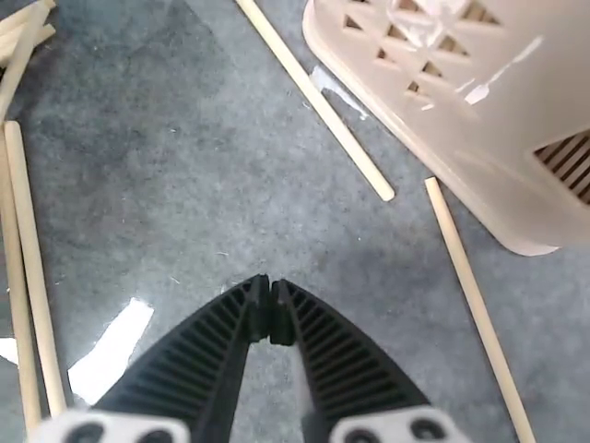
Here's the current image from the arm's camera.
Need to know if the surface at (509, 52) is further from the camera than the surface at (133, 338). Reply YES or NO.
NO.
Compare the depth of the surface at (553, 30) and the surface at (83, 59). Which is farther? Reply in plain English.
I think the surface at (83, 59).
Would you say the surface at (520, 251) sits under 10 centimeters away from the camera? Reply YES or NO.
NO.
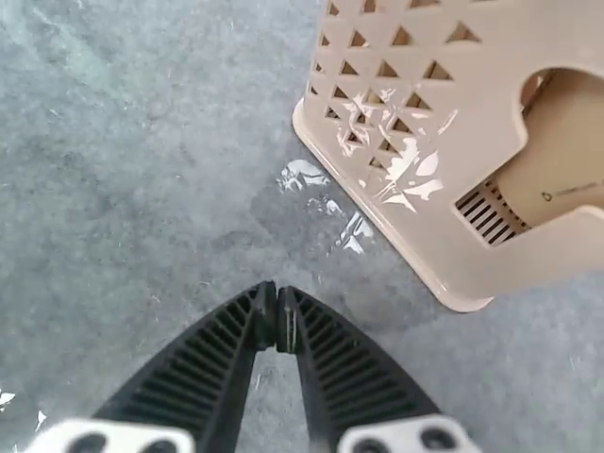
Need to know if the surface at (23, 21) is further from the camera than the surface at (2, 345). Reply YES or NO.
YES.
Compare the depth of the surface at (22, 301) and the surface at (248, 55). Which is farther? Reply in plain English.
I think the surface at (248, 55).
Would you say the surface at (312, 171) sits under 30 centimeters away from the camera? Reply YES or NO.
YES.
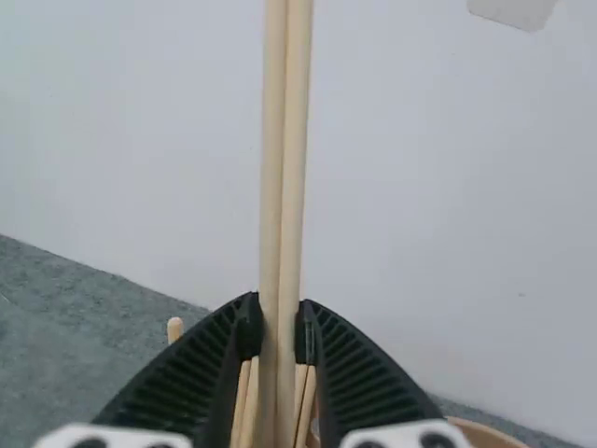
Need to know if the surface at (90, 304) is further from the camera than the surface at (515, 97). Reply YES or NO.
YES.
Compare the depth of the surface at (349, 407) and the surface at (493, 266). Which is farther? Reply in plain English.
I think the surface at (493, 266).
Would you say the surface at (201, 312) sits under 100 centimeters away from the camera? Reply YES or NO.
YES.
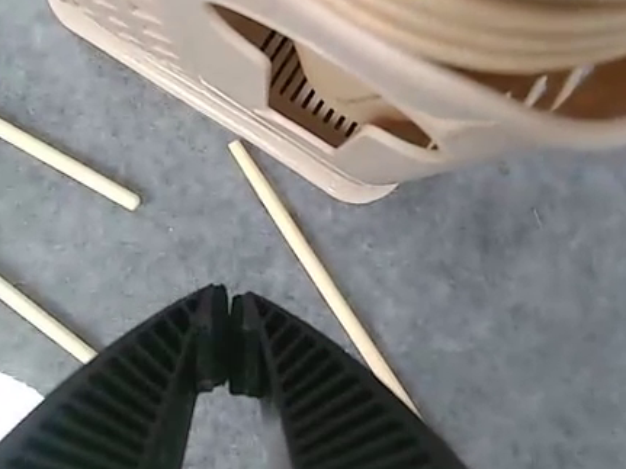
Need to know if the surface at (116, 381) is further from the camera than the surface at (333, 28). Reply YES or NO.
YES.
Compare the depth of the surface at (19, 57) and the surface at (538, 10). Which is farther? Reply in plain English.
I think the surface at (19, 57).
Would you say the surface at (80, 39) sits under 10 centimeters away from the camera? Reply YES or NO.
NO.
